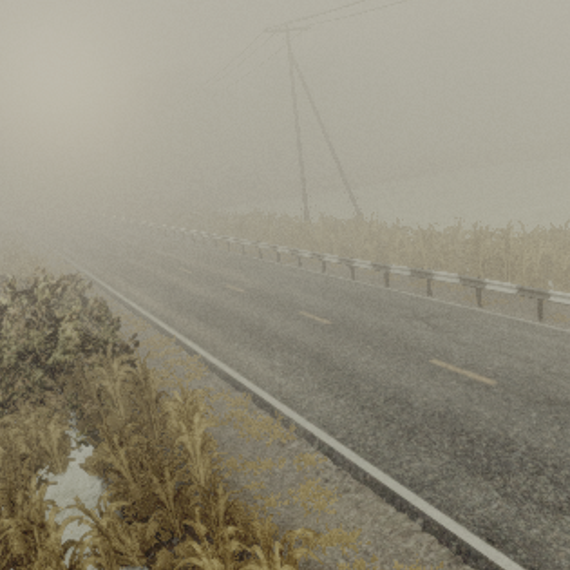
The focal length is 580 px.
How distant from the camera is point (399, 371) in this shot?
13143 millimetres

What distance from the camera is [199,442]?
960cm

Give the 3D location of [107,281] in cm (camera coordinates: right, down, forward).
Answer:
(-898, -18, 2841)

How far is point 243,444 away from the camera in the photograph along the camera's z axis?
37.3 ft

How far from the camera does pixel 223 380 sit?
14483mm

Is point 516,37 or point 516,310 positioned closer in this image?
point 516,310

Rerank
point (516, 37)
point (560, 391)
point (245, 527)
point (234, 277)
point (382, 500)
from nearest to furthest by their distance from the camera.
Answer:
point (245, 527) → point (382, 500) → point (560, 391) → point (234, 277) → point (516, 37)

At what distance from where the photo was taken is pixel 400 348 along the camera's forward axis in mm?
14457

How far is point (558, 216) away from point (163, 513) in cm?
3072

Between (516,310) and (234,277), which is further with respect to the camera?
(234,277)

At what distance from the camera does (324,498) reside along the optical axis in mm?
9386

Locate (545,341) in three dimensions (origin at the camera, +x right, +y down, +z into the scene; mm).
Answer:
(5958, 1292, 13993)

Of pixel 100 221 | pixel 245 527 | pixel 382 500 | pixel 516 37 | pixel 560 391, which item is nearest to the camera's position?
pixel 245 527

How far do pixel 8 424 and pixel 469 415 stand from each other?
910cm

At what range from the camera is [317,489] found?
958 centimetres

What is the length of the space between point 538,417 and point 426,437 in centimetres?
198

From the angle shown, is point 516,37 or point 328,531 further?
point 516,37
